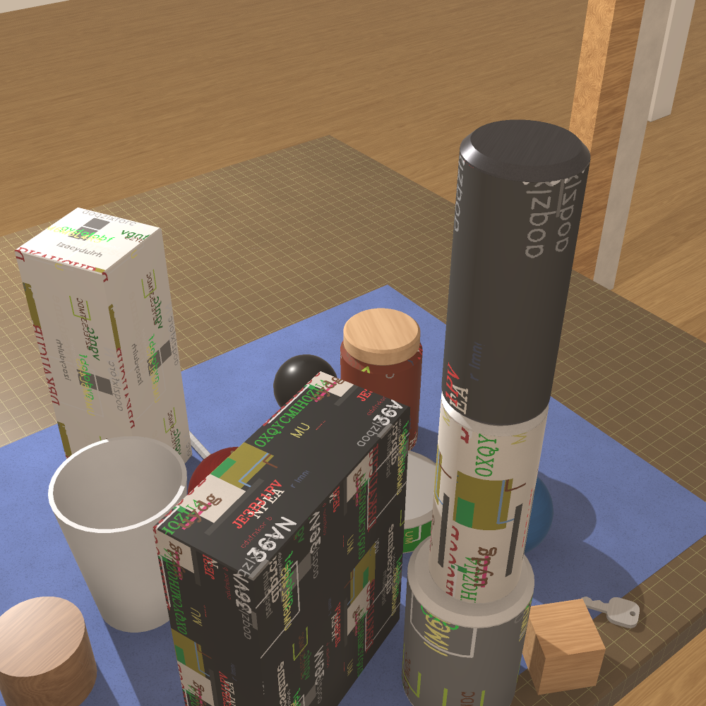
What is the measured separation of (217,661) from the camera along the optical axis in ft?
1.622

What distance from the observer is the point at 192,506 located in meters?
0.467

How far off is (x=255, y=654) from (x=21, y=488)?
14.08 inches

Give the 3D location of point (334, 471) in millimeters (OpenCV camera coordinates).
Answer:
(-9, 62, 487)

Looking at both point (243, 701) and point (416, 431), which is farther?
point (416, 431)

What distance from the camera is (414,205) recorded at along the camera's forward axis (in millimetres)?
1134

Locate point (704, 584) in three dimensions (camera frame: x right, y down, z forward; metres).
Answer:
(0.254, 0.167, 0.673)

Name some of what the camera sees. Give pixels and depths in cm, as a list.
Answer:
- can [462,641]: 52.4 cm

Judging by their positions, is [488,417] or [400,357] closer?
[488,417]

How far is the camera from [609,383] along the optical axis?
0.859m

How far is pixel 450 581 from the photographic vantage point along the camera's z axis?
20.26 inches

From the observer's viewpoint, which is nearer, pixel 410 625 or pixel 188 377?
pixel 410 625

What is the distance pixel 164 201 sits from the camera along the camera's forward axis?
1141 mm

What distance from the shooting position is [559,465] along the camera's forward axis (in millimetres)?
770

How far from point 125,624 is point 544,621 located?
0.280 metres

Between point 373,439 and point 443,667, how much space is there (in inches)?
5.81

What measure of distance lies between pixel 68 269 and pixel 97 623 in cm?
24.5

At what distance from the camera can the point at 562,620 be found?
1.966ft
